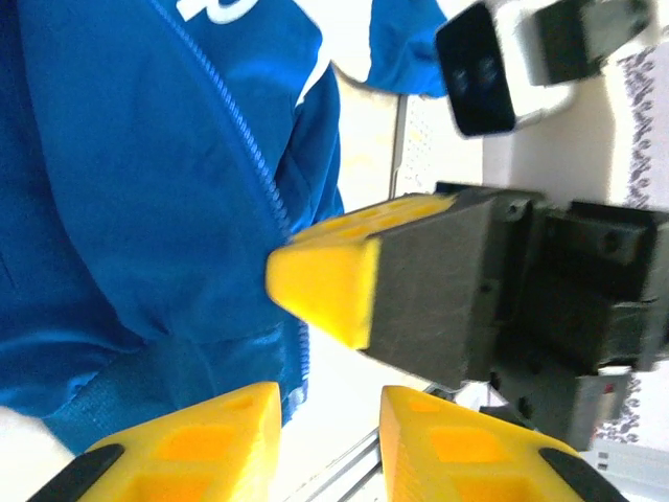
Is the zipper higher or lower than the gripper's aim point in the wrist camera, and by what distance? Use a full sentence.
On the wrist cam picture, the zipper is away from where the fingers aim, vertically, by 24 millimetres up.
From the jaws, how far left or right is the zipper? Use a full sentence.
To line the gripper up with the zipper, it needs to move 17 millimetres left.
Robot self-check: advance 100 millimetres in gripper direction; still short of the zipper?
No.
